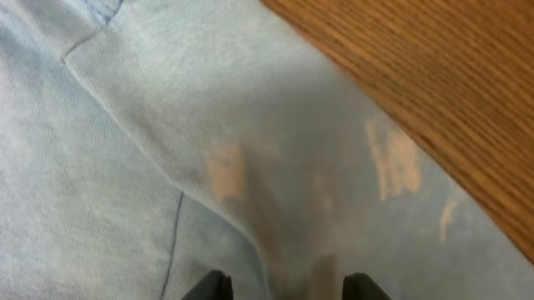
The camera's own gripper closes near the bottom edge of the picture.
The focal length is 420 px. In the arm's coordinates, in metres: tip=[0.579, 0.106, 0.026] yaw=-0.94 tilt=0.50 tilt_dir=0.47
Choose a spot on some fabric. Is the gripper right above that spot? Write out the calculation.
Fabric: pixel (133, 145)
Spot straight below the gripper: (278, 270)
Error right in the image ≈ -0.042 m
Error up in the image ≈ 0.036 m
Image right, in the arm's axes = (cos(yaw), sin(yaw)) = (cos(-0.94), sin(-0.94)) = (0.590, -0.808)
Image up, in the arm's axes = (-sin(yaw), cos(yaw)) = (0.808, 0.590)
Move = error right · image right + error up · image up = -0.042 · (0.590, -0.808) + 0.036 · (0.808, 0.590) = (0.004, 0.055) m
Goal = tip + move = (0.579, 0.106) + (0.004, 0.055) = (0.583, 0.161) m
Length of the move = √(0.004² + 0.055²) = 0.055 m
Lined up (within 0.02 m)? 0.055 ≥ 0.02, so no
